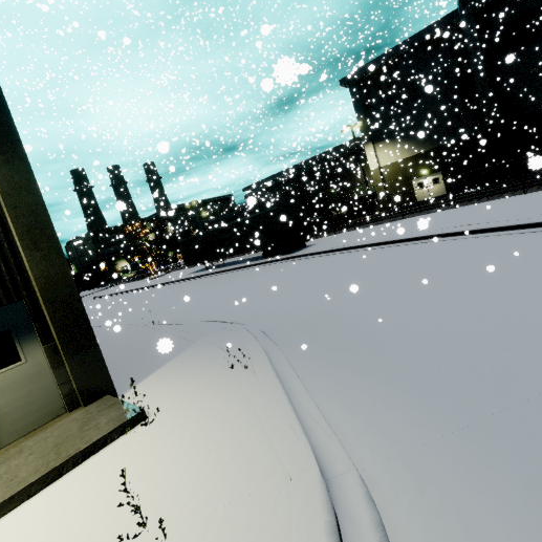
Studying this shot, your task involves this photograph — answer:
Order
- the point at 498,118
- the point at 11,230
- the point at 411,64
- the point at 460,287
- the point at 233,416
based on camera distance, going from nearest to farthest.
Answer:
1. the point at 233,416
2. the point at 11,230
3. the point at 460,287
4. the point at 498,118
5. the point at 411,64

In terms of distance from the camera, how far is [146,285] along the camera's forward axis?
1491 inches

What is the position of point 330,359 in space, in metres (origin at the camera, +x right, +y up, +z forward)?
(1.19, -1.76, 6.84)

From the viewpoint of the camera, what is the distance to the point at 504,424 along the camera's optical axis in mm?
3982

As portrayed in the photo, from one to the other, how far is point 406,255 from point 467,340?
336 inches

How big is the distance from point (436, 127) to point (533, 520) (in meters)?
38.4

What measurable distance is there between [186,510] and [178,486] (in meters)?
0.43

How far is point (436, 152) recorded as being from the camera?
35023mm

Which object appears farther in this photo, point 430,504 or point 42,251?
point 42,251

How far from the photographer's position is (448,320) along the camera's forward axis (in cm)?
701

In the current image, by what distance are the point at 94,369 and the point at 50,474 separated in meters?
2.45

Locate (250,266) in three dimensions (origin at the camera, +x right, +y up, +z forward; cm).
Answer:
(-169, 37, 2650)

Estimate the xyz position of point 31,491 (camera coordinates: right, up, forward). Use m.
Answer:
(-3.43, -3.14, 4.75)

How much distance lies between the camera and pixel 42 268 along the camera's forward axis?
665 centimetres

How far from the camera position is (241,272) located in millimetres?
25628

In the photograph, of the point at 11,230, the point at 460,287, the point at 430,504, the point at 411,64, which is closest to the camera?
the point at 430,504

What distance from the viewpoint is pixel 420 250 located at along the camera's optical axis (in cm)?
1419

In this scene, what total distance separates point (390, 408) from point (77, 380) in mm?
6082

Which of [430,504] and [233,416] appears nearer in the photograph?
[430,504]

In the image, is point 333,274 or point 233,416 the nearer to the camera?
point 233,416

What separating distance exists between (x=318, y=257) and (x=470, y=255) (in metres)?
10.4

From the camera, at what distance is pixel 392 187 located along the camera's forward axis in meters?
38.9

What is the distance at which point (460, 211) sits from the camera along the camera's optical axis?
65.2 feet
